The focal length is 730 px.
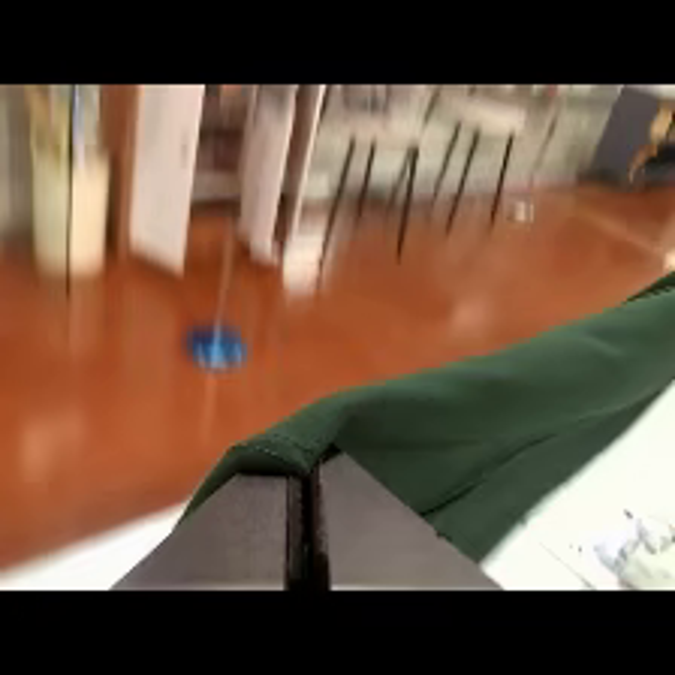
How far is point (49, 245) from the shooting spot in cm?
150.3

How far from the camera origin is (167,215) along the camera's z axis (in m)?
1.58

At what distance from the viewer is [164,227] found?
159.6 cm
